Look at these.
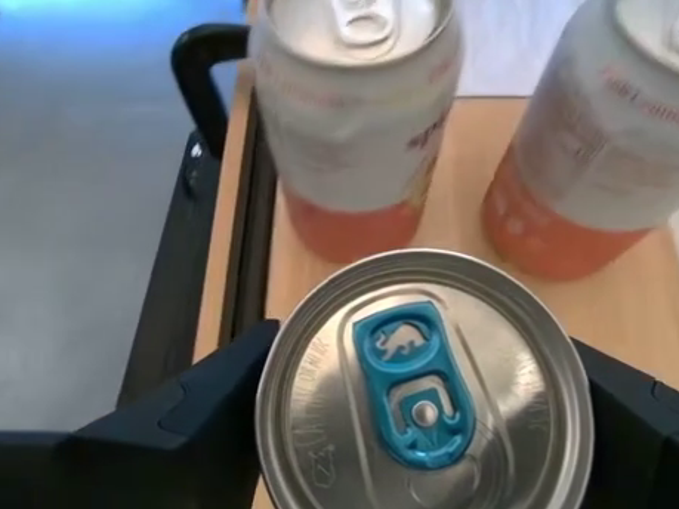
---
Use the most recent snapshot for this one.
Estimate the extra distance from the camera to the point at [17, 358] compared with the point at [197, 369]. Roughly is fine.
95 centimeters

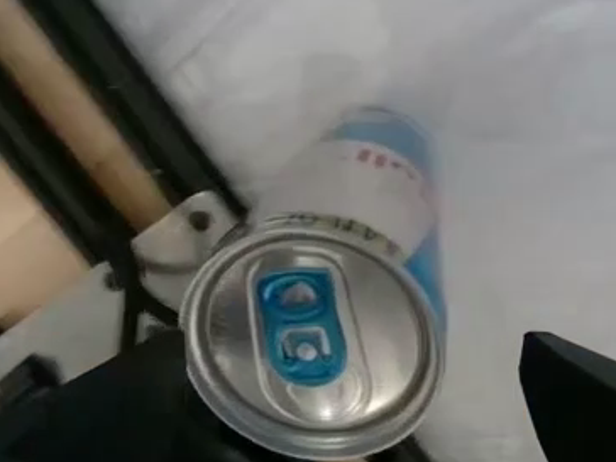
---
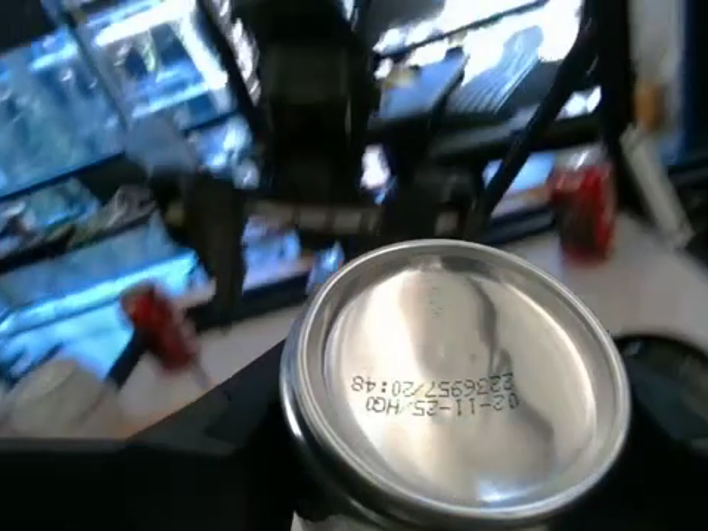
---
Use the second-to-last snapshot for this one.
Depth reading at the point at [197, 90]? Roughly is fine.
22 centimeters

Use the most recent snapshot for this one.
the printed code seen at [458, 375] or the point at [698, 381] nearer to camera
the printed code seen at [458, 375]

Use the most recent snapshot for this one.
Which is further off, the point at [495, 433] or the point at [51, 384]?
the point at [51, 384]

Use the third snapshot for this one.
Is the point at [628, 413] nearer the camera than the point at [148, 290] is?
yes

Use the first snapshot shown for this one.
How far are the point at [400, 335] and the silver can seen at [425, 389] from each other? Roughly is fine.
1 centimeter

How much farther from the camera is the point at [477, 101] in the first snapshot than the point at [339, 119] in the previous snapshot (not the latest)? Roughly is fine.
4 centimeters

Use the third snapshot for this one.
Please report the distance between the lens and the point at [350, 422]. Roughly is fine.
7 centimeters

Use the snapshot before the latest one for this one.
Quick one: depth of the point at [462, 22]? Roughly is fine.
20 centimeters

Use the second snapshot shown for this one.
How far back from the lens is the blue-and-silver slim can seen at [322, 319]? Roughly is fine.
11 centimeters

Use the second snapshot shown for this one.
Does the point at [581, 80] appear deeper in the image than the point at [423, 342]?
yes

